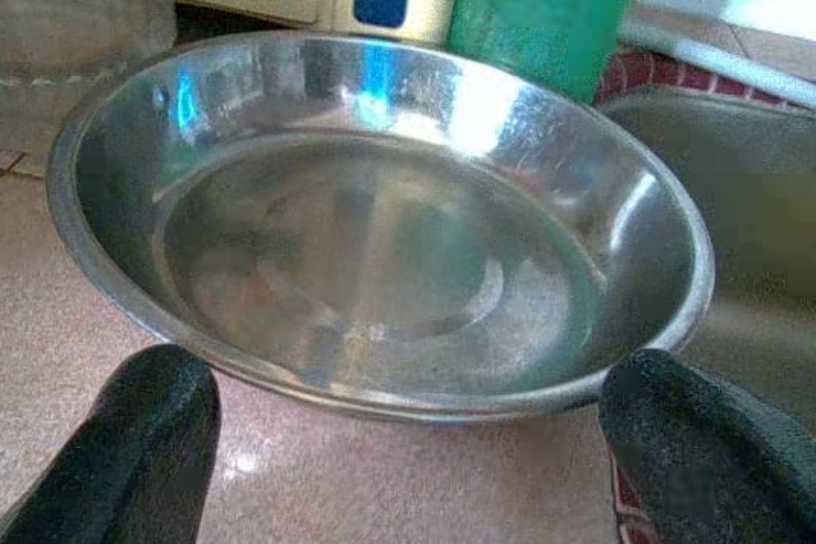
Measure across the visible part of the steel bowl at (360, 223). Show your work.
True size ≈ 15.6 cm
Edges: (56, 143), (703, 313)
Apparent size = √((703 − 56)² + (313 − 143)²) = 669 px
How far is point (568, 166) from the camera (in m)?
0.20
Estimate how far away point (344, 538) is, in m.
0.13
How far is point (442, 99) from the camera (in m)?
0.21
